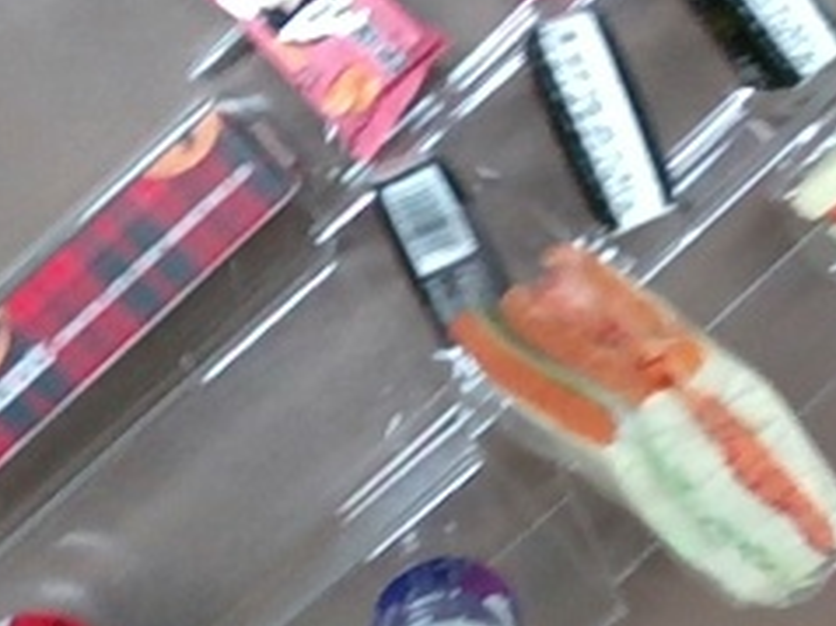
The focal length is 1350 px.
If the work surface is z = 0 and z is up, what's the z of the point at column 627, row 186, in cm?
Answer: 14.1
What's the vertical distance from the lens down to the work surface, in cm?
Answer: 59.1
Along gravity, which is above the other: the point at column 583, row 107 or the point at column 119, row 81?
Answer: point at column 583, row 107
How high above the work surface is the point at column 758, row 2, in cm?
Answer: 14.3
